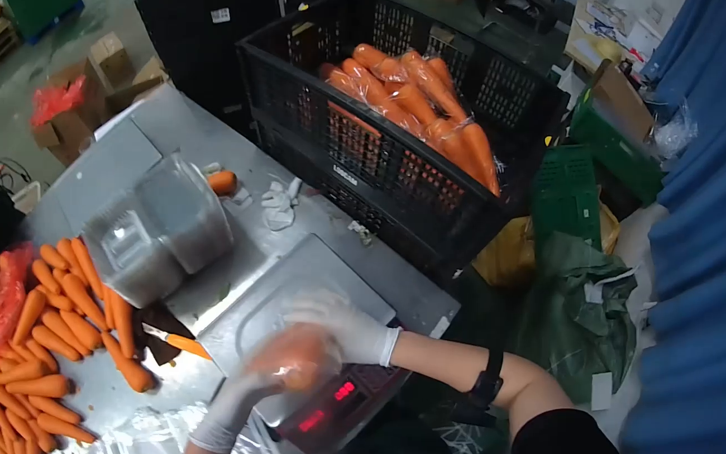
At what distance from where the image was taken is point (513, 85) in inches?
26.87

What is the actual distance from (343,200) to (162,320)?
0.486 metres

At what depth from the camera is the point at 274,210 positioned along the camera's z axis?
29.83 inches

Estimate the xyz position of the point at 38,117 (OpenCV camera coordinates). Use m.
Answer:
(-1.709, -0.620, 1.151)

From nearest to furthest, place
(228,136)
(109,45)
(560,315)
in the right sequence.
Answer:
(228,136) → (560,315) → (109,45)

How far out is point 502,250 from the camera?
1553 mm

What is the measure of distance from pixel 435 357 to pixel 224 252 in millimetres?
516

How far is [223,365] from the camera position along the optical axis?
52.9 centimetres

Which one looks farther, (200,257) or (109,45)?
(109,45)

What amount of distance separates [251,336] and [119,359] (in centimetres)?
32.7

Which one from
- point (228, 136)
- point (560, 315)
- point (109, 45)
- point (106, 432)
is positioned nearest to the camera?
point (106, 432)

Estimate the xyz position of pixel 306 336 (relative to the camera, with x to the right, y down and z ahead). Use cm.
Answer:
(-7.1, 14.3, 42.7)

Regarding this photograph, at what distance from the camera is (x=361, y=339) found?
1.483 feet

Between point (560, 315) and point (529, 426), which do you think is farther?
point (560, 315)

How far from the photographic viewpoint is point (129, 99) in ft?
4.995

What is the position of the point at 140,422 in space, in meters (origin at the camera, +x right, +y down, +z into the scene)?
(-0.455, 0.422, 0.527)

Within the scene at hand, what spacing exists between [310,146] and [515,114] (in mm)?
494

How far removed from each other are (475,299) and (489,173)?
1.073 m

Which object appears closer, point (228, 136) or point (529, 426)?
point (529, 426)

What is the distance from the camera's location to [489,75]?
70.6 centimetres

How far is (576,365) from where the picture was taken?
0.918 m

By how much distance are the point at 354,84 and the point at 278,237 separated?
411 millimetres

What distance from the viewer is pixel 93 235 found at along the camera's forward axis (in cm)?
53.0
